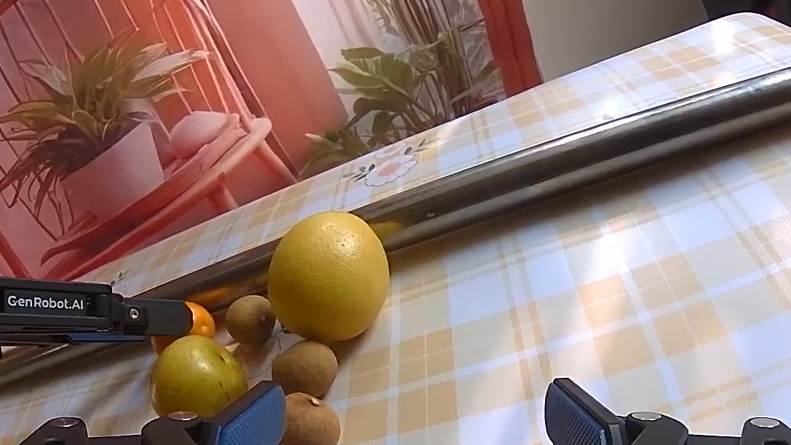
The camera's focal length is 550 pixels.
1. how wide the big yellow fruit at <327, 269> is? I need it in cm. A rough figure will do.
About 5cm.
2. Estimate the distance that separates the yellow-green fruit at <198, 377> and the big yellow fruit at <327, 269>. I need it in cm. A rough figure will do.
That's roughly 7cm.
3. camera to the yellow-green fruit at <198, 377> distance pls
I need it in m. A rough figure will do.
I'd say 0.22m.
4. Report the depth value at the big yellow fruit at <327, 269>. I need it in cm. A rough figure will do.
I'd say 23cm.
